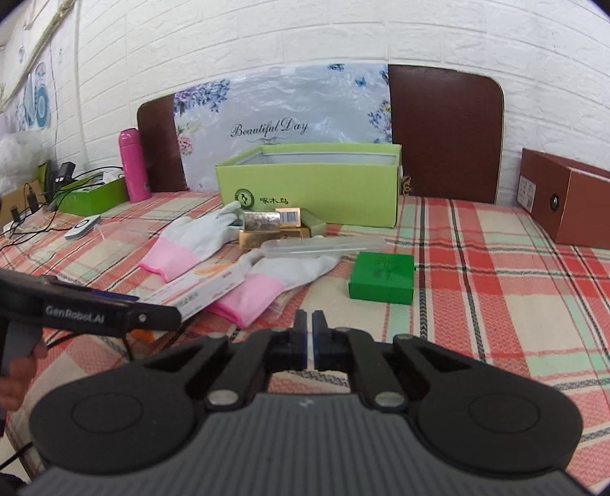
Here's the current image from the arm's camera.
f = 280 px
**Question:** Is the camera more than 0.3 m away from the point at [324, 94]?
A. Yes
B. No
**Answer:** A. Yes

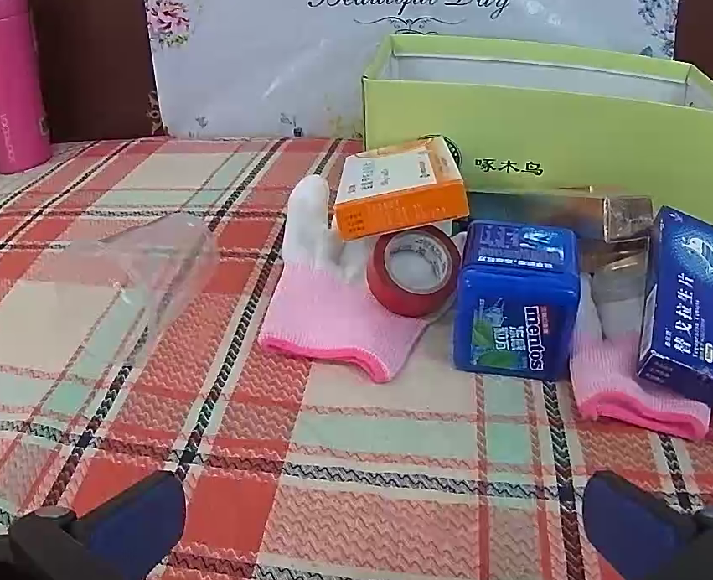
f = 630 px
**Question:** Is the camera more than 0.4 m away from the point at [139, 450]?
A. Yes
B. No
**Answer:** B. No

